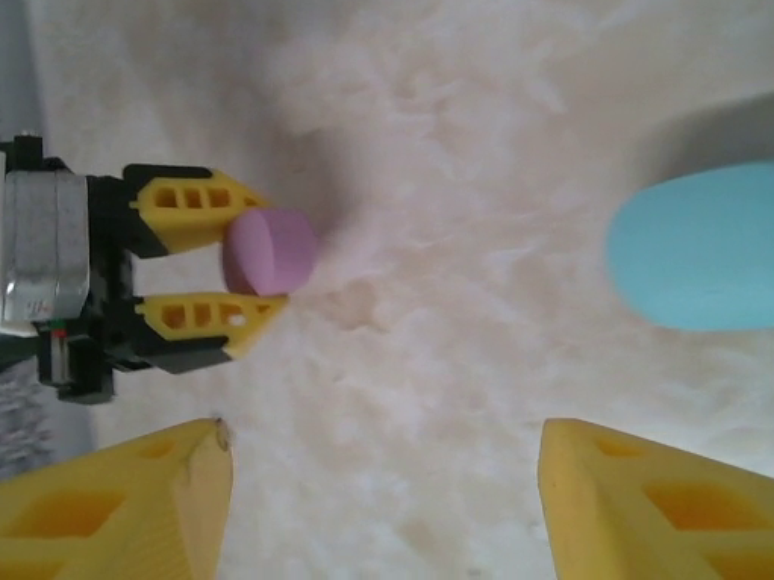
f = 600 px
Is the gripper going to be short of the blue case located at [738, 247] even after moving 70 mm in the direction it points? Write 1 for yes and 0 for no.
0
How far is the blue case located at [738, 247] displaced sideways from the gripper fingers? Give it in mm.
86 right
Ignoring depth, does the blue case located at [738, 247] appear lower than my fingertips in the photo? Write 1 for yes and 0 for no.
0
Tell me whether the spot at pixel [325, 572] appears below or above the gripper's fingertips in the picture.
below
